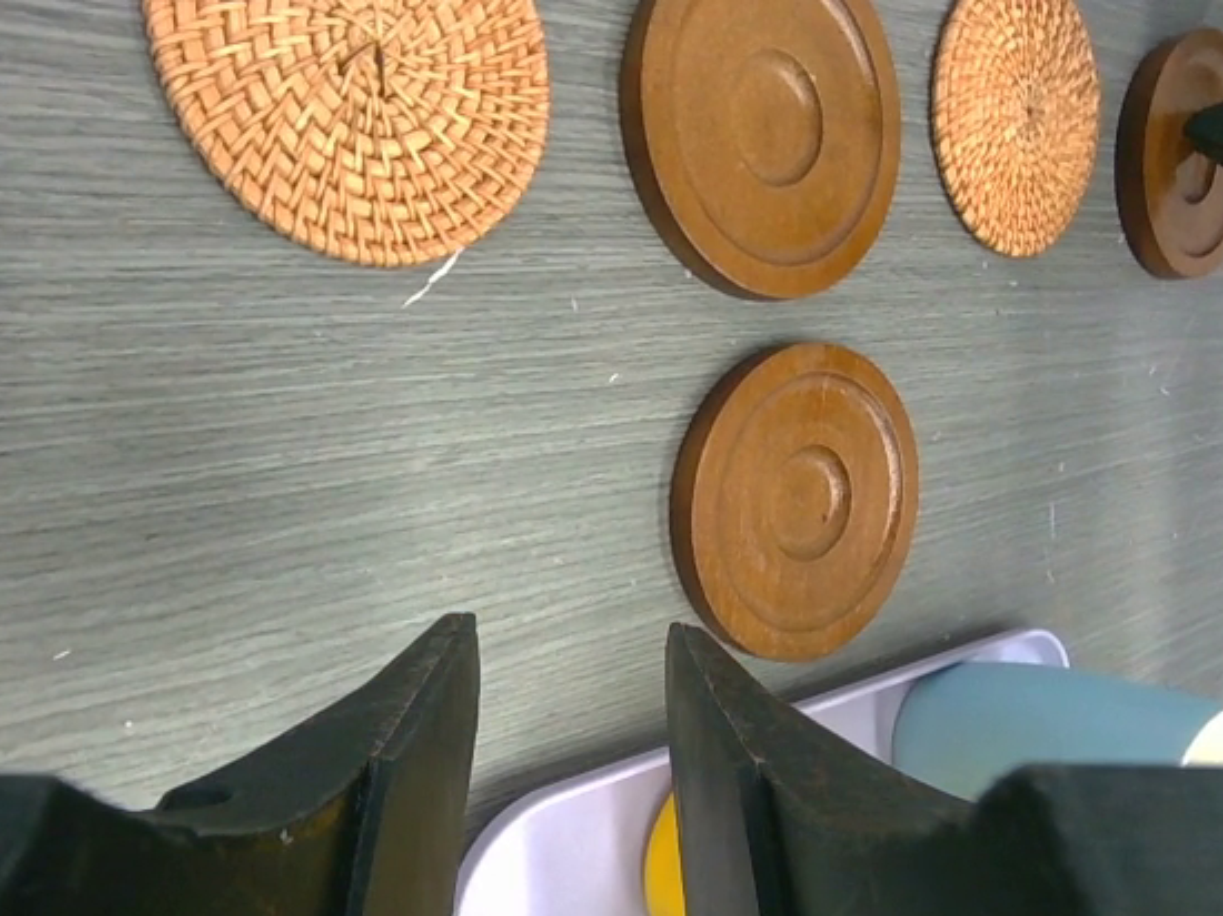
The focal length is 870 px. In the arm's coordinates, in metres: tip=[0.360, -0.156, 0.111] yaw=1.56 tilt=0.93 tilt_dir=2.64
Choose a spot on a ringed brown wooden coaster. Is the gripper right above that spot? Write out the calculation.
Ringed brown wooden coaster: at (1181, 205)
Where the gripper would land: (378, 571)
Offset right in the image ≈ 0.380 m
Offset up in the image ≈ 0.149 m
Image right, in the arm's axes = (cos(yaw), sin(yaw)) = (cos(1.56), sin(1.56)) = (0.011, 1.000)
Image up, in the arm's axes = (-sin(yaw), cos(yaw)) = (-1.000, 0.011)
Move = offset right · image right + offset up · image up = 0.380 · (0.011, 1.000) + 0.149 · (-1.000, 0.011) = (-0.145, 0.382) m
New position = tip + move = (0.360, -0.156) + (-0.145, 0.382) = (0.215, 0.226) m
Distance to move = √((-0.145)² + 0.382²) = 0.409 m
Lined up (within 0.02 m)? 0.409 ≥ 0.02, so no
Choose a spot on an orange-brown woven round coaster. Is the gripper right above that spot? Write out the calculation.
Orange-brown woven round coaster: at (374, 127)
Where the gripper would land: (378, 571)
Offset right in the image ≈ -0.003 m
Offset up in the image ≈ 0.109 m
Image right, in the arm's axes = (cos(yaw), sin(yaw)) = (cos(1.56), sin(1.56)) = (0.011, 1.000)
Image up, in the arm's axes = (-sin(yaw), cos(yaw)) = (-1.000, 0.011)
Move = offset right · image right + offset up · image up = -0.003 · (0.011, 1.000) + 0.109 · (-1.000, 0.011) = (-0.109, -0.002) m
New position = tip + move = (0.360, -0.156) + (-0.109, -0.002) = (0.251, -0.158) m
Distance to move = √((-0.109)² + (-0.002)²) = 0.109 m
Lined up (within 0.02 m)? 0.109 ≥ 0.02, so no
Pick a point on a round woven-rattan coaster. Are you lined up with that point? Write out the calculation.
Round woven-rattan coaster: at (1017, 78)
Where the gripper would land: (378, 571)
Offset right in the image ≈ 0.251 m
Offset up in the image ≈ 0.178 m
Image right, in the arm's axes = (cos(yaw), sin(yaw)) = (cos(1.56), sin(1.56)) = (0.011, 1.000)
Image up, in the arm's axes = (-sin(yaw), cos(yaw)) = (-1.000, 0.011)
Move = offset right · image right + offset up · image up = 0.251 · (0.011, 1.000) + 0.178 · (-1.000, 0.011) = (-0.175, 0.253) m
New position = tip + move = (0.360, -0.156) + (-0.175, 0.253) = (0.185, 0.097) m
Distance to move = √((-0.175)² + 0.253²) = 0.308 m
Lined up (within 0.02 m)? 0.308 ≥ 0.02, so no
